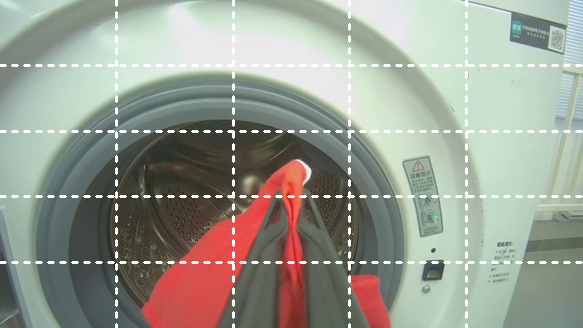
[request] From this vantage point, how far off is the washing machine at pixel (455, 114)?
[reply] Estimated at 170 millimeters.
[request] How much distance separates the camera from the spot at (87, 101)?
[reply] 155 millimeters, roughly.
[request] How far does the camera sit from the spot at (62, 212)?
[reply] The depth is 166 millimeters.
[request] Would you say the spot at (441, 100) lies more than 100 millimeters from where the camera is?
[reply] yep
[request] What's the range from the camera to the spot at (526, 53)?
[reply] Roughly 166 millimeters from the viewpoint.
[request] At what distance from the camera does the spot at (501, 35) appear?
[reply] That's 162 millimeters.
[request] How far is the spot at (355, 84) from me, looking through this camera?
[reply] Approximately 171 millimeters.
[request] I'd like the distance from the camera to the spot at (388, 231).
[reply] That's 189 millimeters.
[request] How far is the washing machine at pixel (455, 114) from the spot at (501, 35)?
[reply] Approximately 70 millimeters.
